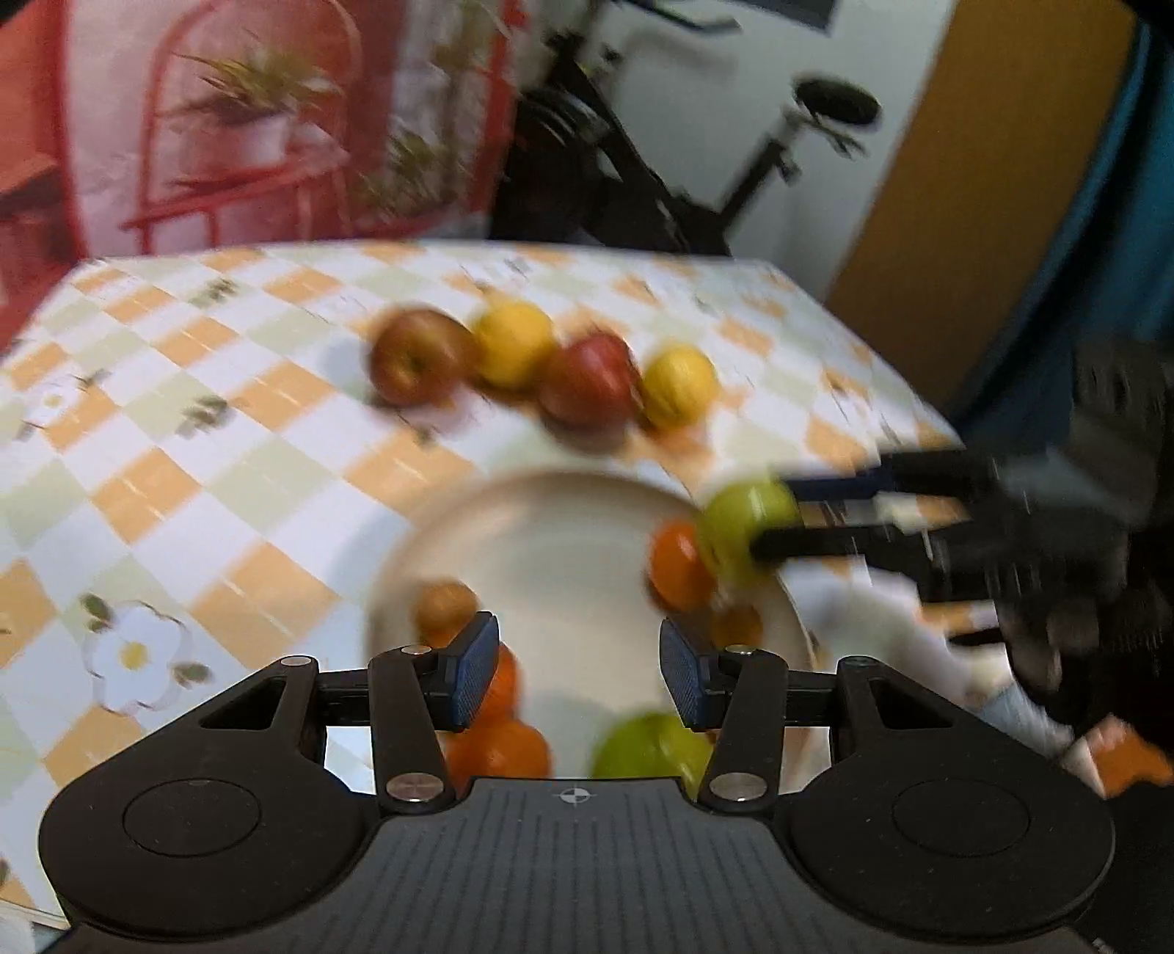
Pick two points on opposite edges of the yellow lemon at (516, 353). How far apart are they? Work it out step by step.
Real span ~ 5.7 cm
Edges: (509, 301), (522, 388)
Apparent span = sqrt((522 - 509)**2 + (388 - 301)**2) = 88 px
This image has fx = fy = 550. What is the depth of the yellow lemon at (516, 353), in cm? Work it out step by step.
Depth = focal length * real span / apparent span = 550 * 5.7 / 88 = 35.6 cm
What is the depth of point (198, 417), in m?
0.279
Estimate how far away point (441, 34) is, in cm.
79.0
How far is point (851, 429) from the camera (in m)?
0.430
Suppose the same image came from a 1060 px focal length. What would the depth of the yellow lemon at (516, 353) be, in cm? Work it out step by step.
Depth = focal length * real span / apparent span = 1060 * 5.7 / 88 = 68.7 cm
